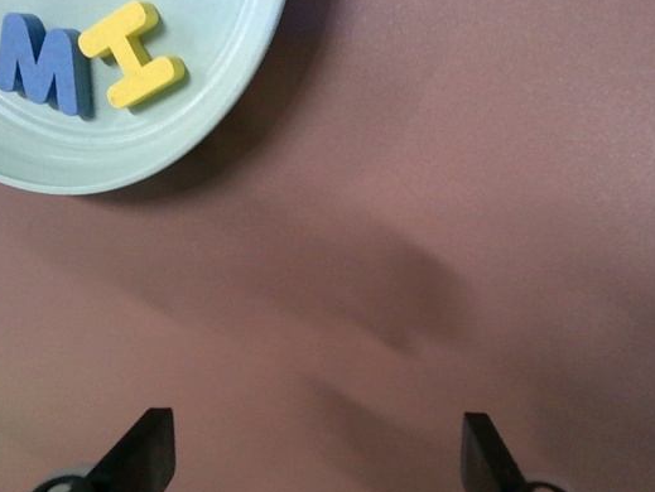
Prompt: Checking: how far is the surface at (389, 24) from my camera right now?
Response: Approx. 6.6 in.

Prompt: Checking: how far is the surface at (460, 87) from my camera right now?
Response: Approx. 6.6 in.

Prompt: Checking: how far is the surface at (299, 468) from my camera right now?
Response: Approx. 9.3 in.

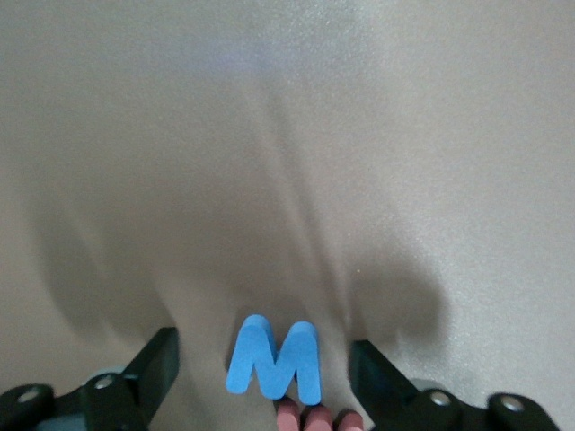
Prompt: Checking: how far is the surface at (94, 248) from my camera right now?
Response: Approx. 5.6 in.

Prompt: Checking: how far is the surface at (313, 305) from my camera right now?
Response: Approx. 5.4 in.

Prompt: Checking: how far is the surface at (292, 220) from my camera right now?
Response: Approx. 5.2 in.

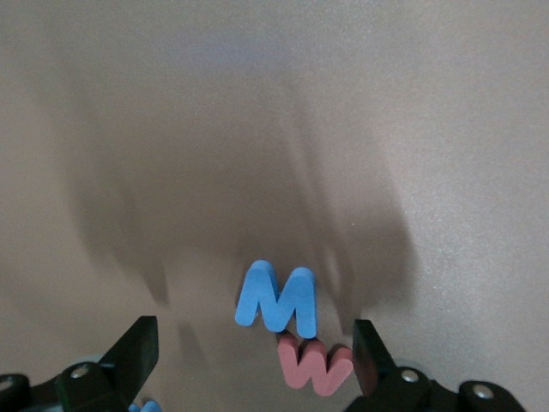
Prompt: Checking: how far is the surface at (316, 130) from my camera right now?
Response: Approx. 5.3 in.

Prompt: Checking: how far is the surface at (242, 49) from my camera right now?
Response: Approx. 5.2 in.

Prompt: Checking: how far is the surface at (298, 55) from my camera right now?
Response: Approx. 5.1 in.

